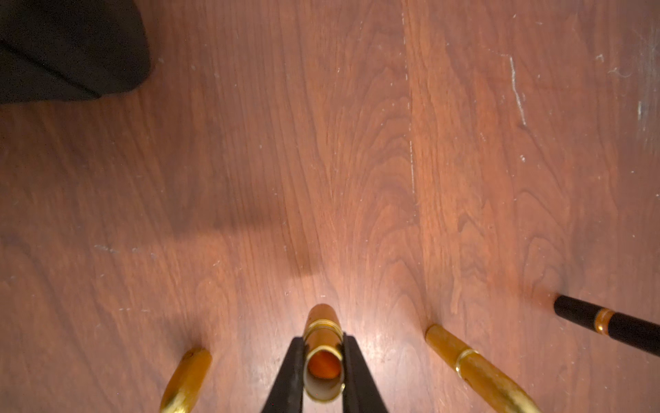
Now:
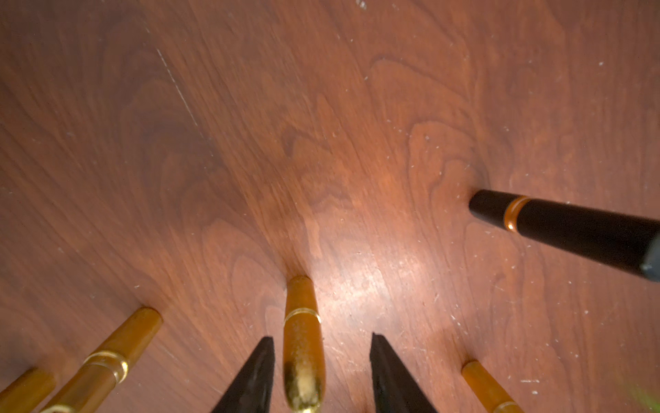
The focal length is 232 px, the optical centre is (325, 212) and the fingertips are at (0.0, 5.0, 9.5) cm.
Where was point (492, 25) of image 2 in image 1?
[583, 194]
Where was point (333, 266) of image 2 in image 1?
[461, 324]
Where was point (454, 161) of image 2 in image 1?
[551, 269]
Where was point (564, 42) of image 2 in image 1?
[617, 217]
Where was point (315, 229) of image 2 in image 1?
[458, 290]
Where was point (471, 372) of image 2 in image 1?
out of view
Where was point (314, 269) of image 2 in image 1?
[448, 321]
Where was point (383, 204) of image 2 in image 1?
[504, 285]
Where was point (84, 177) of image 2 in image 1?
[329, 200]
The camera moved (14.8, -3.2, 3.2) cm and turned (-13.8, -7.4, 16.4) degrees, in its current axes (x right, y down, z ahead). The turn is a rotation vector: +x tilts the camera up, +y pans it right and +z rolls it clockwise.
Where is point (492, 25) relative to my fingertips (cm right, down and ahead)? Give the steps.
In image 1: (583, 194)
Lens distortion: small
With the camera's turn undone = (583, 194) rotated by (13.8, 7.4, -16.4) degrees = (665, 25)
Disparity in x = 665 - 492 = 173 px
Pixels from centre = 665 - 325 = 340 px
Depth = (focal length * move right - pixels from centre * move ahead) / disparity = (232 * 14.8 - 340 * 3.2) / 173 = (3433.6 - 1088) / 173 = 2345.6 / 173 = 13.6 cm
Right of the camera: about 9.9 cm
Down from the camera: about -10.3 cm
Offset = (right, down, depth) - fingertips = (9.9, -10.3, 13.6) - (0.0, 5.0, 9.5) = (9.9, -15.3, 4.1) cm
Between the fingers? no
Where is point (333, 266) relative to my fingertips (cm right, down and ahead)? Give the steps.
In image 1: (461, 324)
Lens distortion: small
With the camera's turn undone = (461, 324) rotated by (13.8, 7.4, -16.4) degrees = (514, 222)
Disparity in x = 514 - 333 = 181 px
Pixels from centre = 514 - 325 = 189 px
Depth = (focal length * move right - pixels from centre * move ahead) / disparity = (232 * 14.8 - 189 * 3.2) / 181 = (3433.6 - 604.8) / 181 = 2828.8 / 181 = 15.6 cm
Right of the camera: about 0.6 cm
Down from the camera: about 3.4 cm
Offset = (right, down, depth) - fingertips = (0.6, 3.4, 15.6) - (0.0, 5.0, 9.5) = (0.6, -1.6, 6.1) cm
Between the fingers? no
